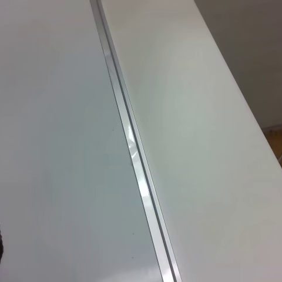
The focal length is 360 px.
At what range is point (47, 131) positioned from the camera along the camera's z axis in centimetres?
43.5

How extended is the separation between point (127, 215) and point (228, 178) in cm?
12.3

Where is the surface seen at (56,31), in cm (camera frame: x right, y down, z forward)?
(-12.8, -16.6, 54.7)

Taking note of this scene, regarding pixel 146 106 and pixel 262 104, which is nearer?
pixel 146 106

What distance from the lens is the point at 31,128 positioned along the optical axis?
17.17 inches

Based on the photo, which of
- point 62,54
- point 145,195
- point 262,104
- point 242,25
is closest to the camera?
point 145,195

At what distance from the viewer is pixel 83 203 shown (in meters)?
0.38

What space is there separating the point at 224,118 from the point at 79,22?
27.6 cm

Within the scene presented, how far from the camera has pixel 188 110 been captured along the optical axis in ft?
1.51

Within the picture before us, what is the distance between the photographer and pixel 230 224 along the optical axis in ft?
1.22

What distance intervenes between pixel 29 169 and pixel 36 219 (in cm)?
6.3

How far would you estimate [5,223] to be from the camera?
36.3 centimetres

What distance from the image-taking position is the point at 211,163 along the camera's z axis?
1.360 feet

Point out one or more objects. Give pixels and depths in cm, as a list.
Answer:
- white table [199, 128]: 44.4 cm

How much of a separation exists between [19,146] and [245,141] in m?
0.27

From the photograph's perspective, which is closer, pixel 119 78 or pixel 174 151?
pixel 174 151

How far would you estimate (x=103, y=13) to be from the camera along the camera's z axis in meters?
0.57

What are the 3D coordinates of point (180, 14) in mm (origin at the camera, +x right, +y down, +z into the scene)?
(64, -206, 586)
